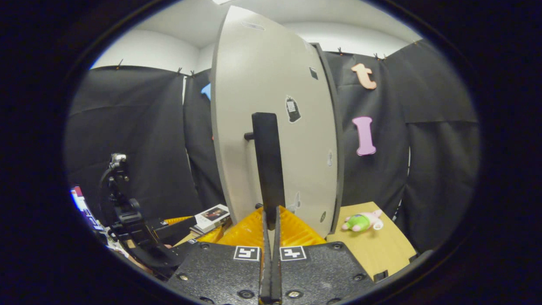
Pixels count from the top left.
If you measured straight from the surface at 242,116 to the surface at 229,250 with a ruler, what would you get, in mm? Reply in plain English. The direct distance between the surface at 242,116 and the surface at 229,250 works out to 143 mm.
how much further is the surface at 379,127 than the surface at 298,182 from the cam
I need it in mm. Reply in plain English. The depth of the surface at 379,127 exceeds that of the surface at 298,182 by 512 mm.
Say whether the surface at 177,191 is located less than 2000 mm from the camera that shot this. yes
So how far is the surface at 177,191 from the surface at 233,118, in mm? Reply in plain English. As the crow flies, the surface at 177,191 to the surface at 233,118 is 1183 mm.
